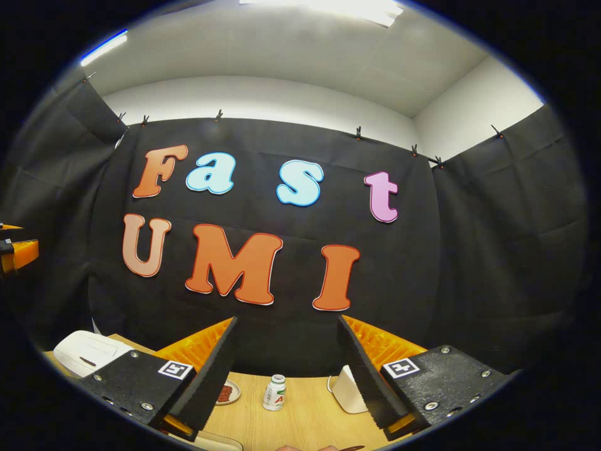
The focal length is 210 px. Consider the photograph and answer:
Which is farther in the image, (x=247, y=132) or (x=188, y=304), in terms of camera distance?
(x=247, y=132)

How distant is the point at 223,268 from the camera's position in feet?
2.307

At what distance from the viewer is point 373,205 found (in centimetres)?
84.3

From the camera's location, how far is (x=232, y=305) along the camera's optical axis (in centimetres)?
67.3

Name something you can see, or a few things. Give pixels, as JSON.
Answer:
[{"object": "pill bottle", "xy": [275, 392]}]

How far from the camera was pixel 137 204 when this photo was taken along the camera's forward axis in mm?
688

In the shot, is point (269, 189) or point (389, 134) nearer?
point (269, 189)

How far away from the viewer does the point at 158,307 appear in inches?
24.57

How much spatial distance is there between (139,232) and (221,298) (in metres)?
0.492

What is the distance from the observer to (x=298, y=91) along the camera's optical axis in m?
1.542

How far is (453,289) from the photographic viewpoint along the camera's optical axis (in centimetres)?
65.3

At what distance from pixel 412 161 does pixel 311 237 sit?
777mm

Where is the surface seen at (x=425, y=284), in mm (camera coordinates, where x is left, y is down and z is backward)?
(-593, 305, -775)

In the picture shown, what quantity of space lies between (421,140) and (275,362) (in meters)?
2.349

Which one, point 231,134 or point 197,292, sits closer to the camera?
point 197,292

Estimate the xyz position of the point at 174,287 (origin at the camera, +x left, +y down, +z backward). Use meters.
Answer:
(0.505, 0.282, -0.657)

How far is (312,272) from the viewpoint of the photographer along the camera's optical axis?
74.1 cm

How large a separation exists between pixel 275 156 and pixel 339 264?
1.940 ft
